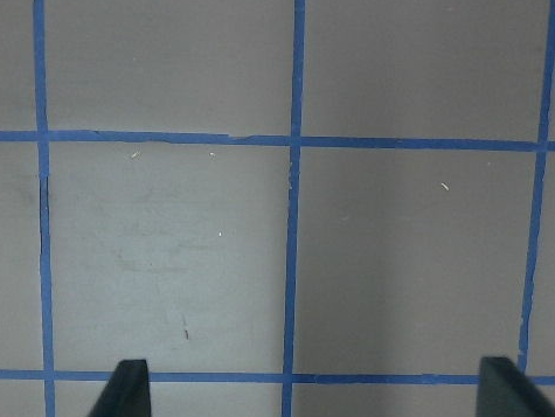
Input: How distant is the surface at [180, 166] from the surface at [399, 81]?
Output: 0.223 metres
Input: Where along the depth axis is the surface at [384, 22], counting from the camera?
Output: 0.520 metres
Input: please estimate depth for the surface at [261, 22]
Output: 0.517 metres
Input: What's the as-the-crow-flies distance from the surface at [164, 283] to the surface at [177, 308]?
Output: 0.029 metres
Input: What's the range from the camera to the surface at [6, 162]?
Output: 0.519 metres
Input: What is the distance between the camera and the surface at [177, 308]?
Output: 0.537 metres
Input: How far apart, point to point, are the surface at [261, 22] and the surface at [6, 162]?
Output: 0.274 metres
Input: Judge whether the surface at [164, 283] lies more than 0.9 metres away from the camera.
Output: No
